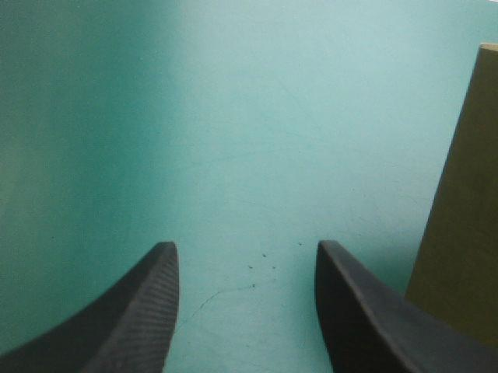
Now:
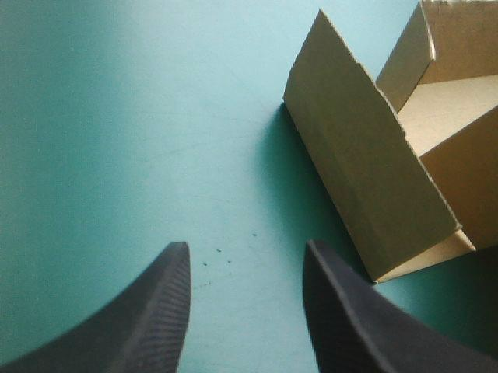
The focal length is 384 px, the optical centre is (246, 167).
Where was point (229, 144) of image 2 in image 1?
[278, 156]
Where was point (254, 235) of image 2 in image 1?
[299, 244]
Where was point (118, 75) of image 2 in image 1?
[178, 86]
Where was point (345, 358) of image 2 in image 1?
on the gripper
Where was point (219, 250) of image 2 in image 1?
[264, 255]
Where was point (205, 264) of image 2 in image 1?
[250, 267]
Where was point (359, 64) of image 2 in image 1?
moved
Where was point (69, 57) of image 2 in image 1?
[135, 67]
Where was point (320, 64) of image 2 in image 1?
moved
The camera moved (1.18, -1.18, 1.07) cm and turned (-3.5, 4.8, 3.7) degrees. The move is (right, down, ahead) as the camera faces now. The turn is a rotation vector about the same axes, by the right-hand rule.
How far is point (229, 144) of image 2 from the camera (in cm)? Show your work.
Same point in image 1: (278, 156)
Lens distortion: small
Corrected for the turn = (278, 156) rotated by (3.5, -4.8, -3.7) degrees = (244, 132)
Shift in x = 244 - 229 = 15 px
Pixels from centre = 244 - 246 = -2 px
Depth = (focal length × move right - pixels from centre × move ahead) / shift = (384 × 1.18 - (-2) × 1.07) / 15 = (453.12 - (-2.14)) / 15 = 455.26 / 15 = 30.4 cm
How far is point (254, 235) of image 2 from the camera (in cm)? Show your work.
Same point in image 1: (299, 244)
Lens distortion: small
Corrected for the turn = (299, 244) rotated by (3.5, -4.8, -3.7) degrees = (270, 217)
Shift in y = 217 - 235 = -18 px
Pixels from centre = 217 - 167 = 50 px
Depth = (focal length × move down - pixels from centre × move ahead) / shift = (384 × (-1.18) - 50 × 1.07) / (-18) = (-453.12 - 53.5) / (-18) = -506.62 / (-18) = 28.1 cm
